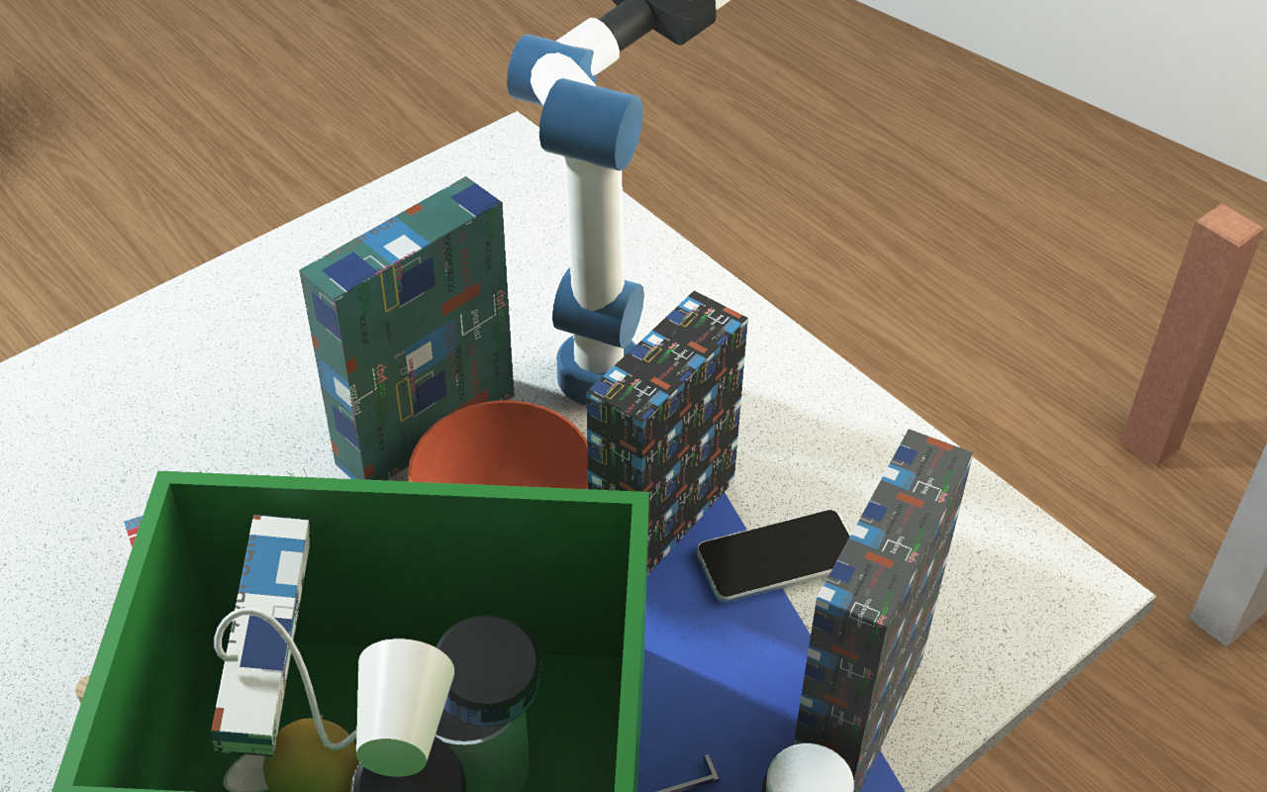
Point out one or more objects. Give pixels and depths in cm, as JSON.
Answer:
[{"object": "phone", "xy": [773, 555], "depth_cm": 152.8}, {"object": "box", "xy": [881, 603], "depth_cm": 115.5}]

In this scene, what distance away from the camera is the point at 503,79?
351.6 centimetres

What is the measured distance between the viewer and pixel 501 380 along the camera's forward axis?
1645mm

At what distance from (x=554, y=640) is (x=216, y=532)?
310 millimetres

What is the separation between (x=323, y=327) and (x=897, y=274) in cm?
183.2

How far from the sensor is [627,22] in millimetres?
1682

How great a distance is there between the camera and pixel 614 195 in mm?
1485

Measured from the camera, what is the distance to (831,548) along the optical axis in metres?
1.53

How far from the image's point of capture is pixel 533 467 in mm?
1602

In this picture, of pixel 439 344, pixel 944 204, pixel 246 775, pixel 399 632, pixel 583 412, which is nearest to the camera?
pixel 246 775

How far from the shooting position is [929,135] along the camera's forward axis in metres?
3.40

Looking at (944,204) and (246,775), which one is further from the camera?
(944,204)

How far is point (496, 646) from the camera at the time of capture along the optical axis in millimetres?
1281

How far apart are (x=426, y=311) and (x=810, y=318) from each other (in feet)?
5.26

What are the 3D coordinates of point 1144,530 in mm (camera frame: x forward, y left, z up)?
(2671, -845, -222)

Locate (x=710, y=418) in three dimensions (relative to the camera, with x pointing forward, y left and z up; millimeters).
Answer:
(1471, -70, -20)

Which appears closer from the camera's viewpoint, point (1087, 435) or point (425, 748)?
point (425, 748)

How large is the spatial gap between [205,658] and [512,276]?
57.9 centimetres
